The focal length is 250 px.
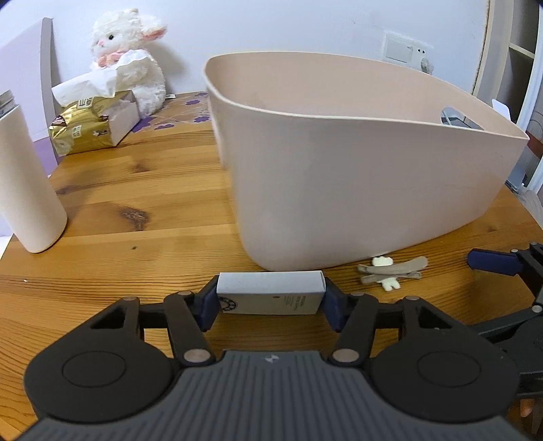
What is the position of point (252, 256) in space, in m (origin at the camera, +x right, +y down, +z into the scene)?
(-0.013, 0.023, 0.164)

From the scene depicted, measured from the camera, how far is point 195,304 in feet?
0.345

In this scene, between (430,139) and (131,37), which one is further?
(131,37)

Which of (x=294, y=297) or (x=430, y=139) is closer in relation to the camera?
(x=430, y=139)

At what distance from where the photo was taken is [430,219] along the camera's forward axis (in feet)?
0.516

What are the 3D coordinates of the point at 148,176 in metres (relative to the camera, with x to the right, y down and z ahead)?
(-0.139, -0.048, 0.255)

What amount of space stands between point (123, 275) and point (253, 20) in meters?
0.518

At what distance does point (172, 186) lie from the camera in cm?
24.3

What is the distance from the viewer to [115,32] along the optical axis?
0.278 m

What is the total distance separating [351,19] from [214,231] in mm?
555

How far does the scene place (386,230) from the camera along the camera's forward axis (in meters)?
0.149

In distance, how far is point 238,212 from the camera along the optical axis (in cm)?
14.6

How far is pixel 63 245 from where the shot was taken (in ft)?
0.590

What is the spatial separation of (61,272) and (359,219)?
0.237 metres

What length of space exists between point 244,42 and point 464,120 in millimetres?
740

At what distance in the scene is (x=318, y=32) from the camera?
43.6 centimetres

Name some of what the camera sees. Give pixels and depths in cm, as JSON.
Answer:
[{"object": "beige bin", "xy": [356, 190], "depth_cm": 11.3}, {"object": "small white box", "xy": [270, 293], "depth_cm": 12.5}, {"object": "tissue pack", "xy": [92, 126], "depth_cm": 28.1}, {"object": "wooden table", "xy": [136, 244], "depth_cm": 18.7}]

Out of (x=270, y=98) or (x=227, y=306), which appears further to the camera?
(x=270, y=98)
